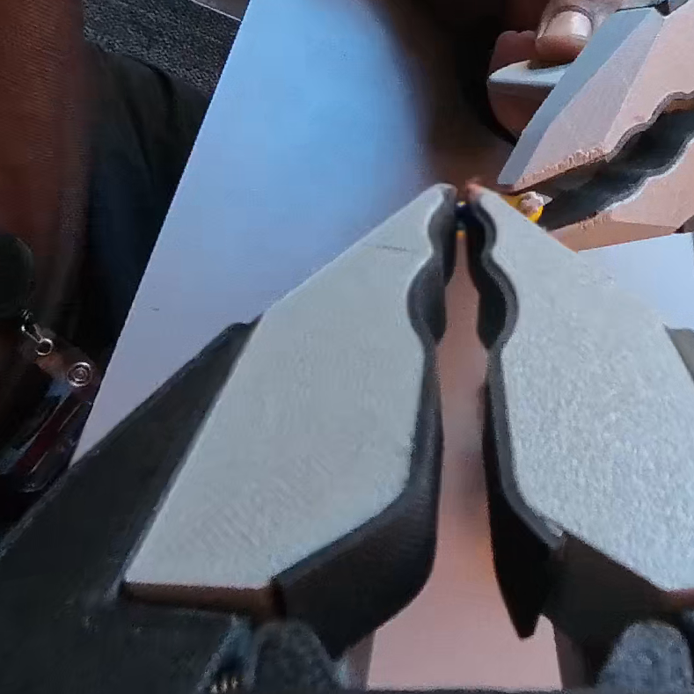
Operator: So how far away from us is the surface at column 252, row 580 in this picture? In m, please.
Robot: 0.070 metres
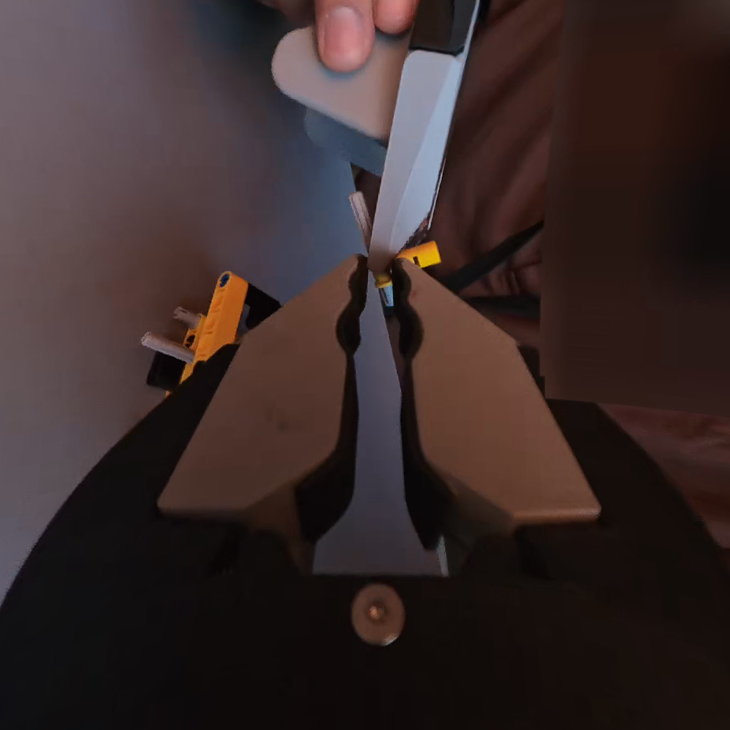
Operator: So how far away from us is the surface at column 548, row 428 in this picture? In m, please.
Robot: 0.078 metres
